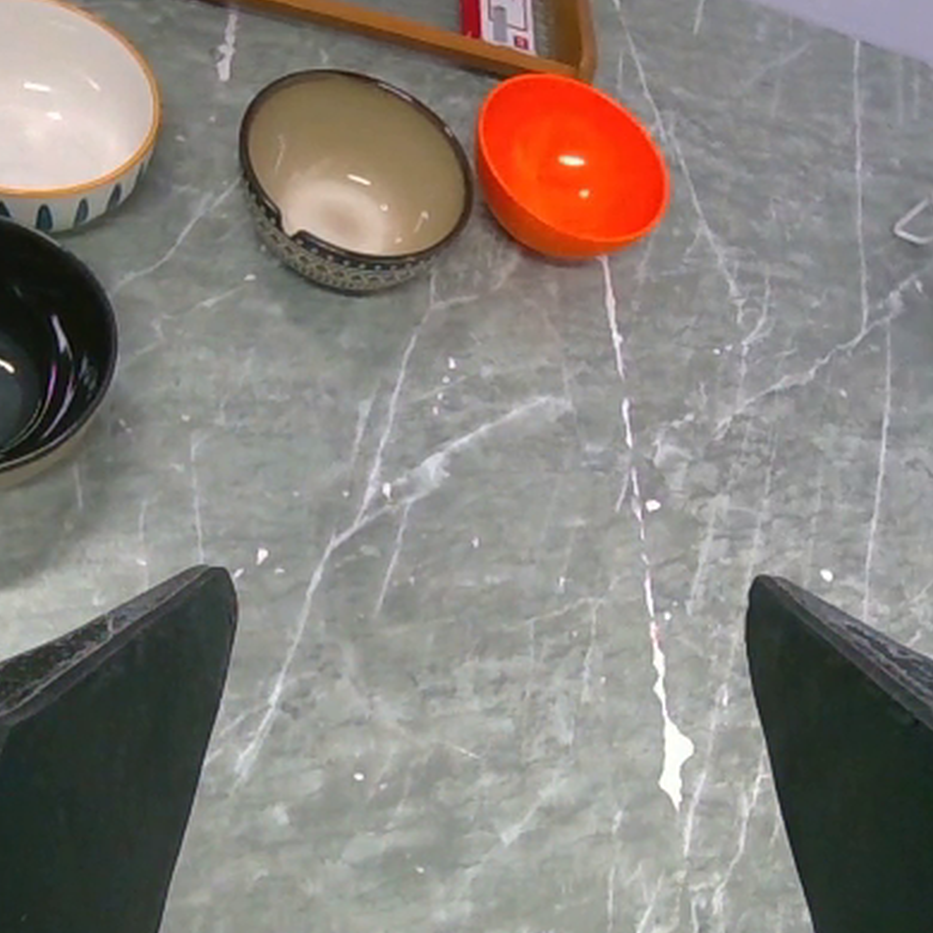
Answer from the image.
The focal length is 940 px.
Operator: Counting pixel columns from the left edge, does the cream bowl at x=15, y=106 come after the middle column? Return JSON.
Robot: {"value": "no"}
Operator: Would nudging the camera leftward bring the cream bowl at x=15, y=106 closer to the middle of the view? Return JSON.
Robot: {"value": "yes"}
